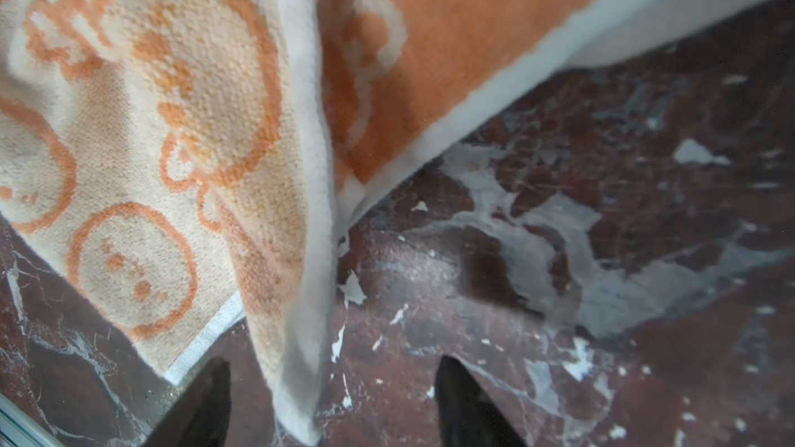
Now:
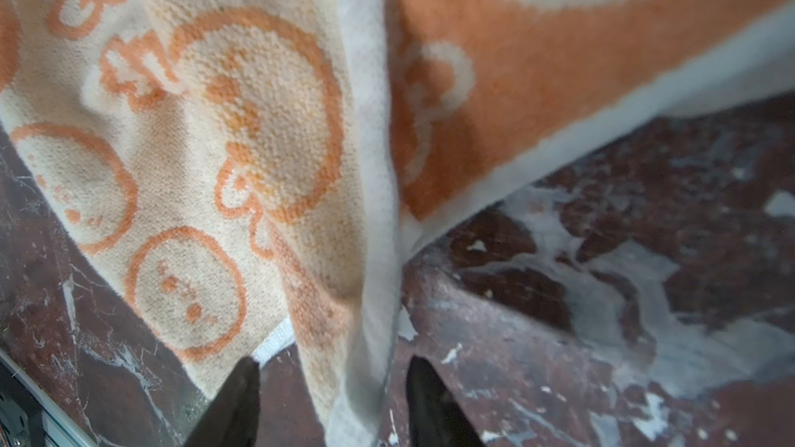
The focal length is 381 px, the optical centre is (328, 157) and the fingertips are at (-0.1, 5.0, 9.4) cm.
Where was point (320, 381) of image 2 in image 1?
[267, 346]
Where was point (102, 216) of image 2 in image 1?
[37, 193]
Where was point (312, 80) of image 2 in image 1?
[245, 37]
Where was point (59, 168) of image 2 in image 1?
out of view
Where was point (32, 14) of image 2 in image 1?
out of view
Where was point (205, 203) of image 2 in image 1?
[150, 177]
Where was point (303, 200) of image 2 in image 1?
[241, 163]
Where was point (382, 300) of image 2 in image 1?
[322, 259]
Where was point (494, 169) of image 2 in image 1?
[430, 126]
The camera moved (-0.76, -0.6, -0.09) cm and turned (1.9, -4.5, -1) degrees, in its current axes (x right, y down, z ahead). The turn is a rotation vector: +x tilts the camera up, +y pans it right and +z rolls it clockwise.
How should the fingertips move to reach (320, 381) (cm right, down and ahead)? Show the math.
In image 1: (267, 346)
Lens distortion: small
With the camera's turn undone = (267, 346) rotated by (-1.9, 4.5, 1) degrees = (293, 359)
Disparity in x = 293 − 320 = -27 px
Pixels from centre = 293 − 328 = -35 px
Depth = (focal length × move right − pixels from centre × move ahead) ÷ disparity = (381 × (-0.76) − (-35) × (-0.09)) ÷ (-27) = (-289.56 − 3.15) ÷ (-27) = -292.71 ÷ (-27) = 10.8 cm
Right of the camera ≈ -0.2 cm
Down from the camera ≈ 5.9 cm
Offset = (right, down, depth) − fingertips = (-0.2, 5.9, 10.8) − (-0.1, 5.0, 9.4) = (-0.1, 0.9, 1.4) cm
Between the fingers? maybe
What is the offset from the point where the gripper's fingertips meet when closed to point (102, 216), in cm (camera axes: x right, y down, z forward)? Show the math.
In image 1: (37, 193)
Lens distortion: small
With the camera's turn undone = (37, 193) rotated by (-1.9, 4.5, 1) degrees = (80, 199)
Disparity in x = 80 − 102 = -22 px
Pixels from centre = 80 − 328 = -248 px
Depth = (focal length × move right − pixels from centre × move ahead) ÷ disparity = (381 × (-0.76) − (-248) × (-0.09)) ÷ (-22) = (-289.56 − 22.32) ÷ (-22) = -311.88 ÷ (-22) = 14.2 cm
Right of the camera = (x − centre x) × depth ÷ focal length = (102 − 328) × 14.2 ÷ 381 = -8.4 cm
Down from the camera = (y − centre y) × depth ÷ focal length = (216 − 157) × 14.2 ÷ 381 = 2.2 cm
Offset = (right, down, depth) − fingertips = (-8.4, 2.2, 14.2) − (-0.1, 5.0, 9.4) = (-8.3, -2.8, 4.8) cm
Between the fingers? no
